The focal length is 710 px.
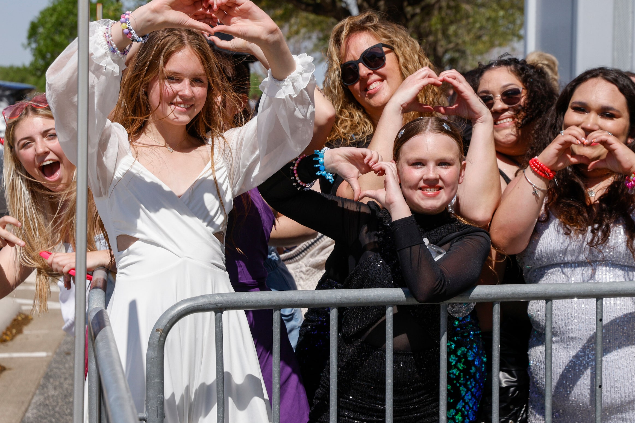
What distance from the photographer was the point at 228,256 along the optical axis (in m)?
2.47

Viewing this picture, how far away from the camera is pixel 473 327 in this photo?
228 cm

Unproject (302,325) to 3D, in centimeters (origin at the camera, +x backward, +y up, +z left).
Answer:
(-239, -38, 5)

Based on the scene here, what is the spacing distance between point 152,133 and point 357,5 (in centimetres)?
1121

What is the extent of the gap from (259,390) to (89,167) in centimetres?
82

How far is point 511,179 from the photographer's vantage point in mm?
2650

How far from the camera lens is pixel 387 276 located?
214 cm

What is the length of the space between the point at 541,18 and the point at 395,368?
5.00 metres

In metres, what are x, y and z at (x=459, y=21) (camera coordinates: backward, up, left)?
(-18.33, 4.93, -3.69)

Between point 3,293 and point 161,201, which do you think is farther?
point 3,293

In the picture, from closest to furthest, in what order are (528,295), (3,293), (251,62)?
(528,295)
(3,293)
(251,62)

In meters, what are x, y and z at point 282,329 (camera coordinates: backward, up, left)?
(-2.64, -0.44, 0.13)

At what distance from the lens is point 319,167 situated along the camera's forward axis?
2.28 m

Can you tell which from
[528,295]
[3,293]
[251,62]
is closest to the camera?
[528,295]

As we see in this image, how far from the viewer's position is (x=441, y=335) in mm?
2026

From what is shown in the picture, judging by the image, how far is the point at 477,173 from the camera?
7.57ft

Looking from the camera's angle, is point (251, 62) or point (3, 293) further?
point (251, 62)

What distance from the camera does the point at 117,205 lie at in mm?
2087

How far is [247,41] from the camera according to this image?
2.04 meters

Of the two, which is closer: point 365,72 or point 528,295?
point 528,295

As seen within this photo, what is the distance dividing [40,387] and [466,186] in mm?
3966

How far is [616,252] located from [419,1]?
1152cm

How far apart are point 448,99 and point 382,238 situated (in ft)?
4.00
